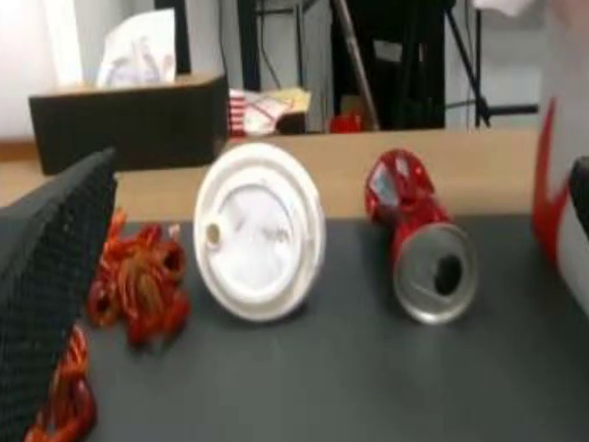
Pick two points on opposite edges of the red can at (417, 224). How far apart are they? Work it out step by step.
Actual size ≈ 12.5 cm
Edge pixels: (391, 151), (451, 320)
Apparent size = √((451 − 391)² + (320 − 151)²) = 179 px
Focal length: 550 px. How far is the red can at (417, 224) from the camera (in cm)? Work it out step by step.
Depth = focal length × actual size ÷ apparent size = 550 × 12.5 ÷ 179 = 38.4 cm
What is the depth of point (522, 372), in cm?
30.7
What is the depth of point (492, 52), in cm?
242.1
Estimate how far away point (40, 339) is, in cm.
8.5
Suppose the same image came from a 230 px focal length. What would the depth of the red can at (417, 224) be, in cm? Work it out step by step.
Depth = focal length × actual size ÷ apparent size = 230 × 12.5 ÷ 179 = 16.1 cm
